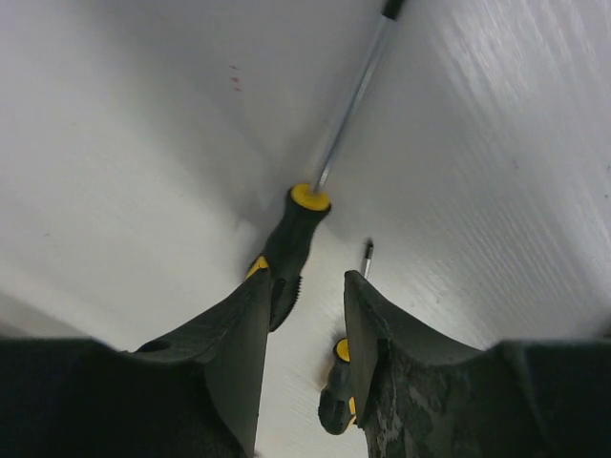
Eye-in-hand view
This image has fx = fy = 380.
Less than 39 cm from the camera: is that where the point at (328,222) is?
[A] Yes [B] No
A
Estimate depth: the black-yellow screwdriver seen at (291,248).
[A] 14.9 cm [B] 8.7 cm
A
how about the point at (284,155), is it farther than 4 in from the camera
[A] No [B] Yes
B
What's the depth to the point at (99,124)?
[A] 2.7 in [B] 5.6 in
B
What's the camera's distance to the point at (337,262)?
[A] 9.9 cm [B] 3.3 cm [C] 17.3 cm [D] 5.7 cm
C
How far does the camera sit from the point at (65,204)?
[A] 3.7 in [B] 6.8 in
B
